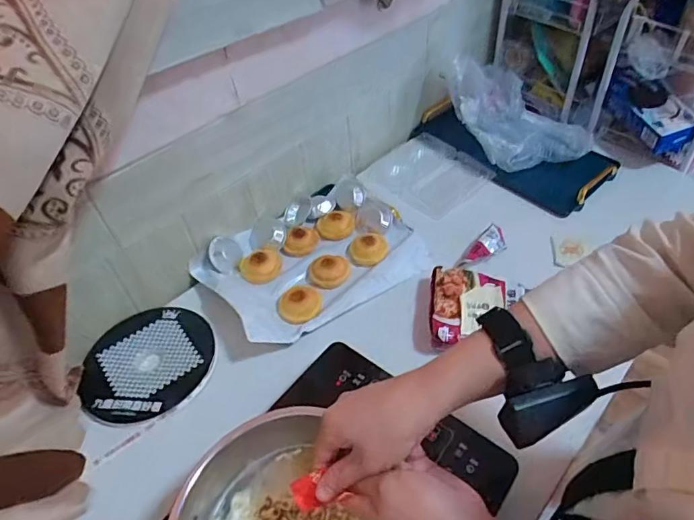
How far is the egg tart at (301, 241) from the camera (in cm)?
85.5
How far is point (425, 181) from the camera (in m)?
0.989
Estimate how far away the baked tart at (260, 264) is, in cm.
81.8
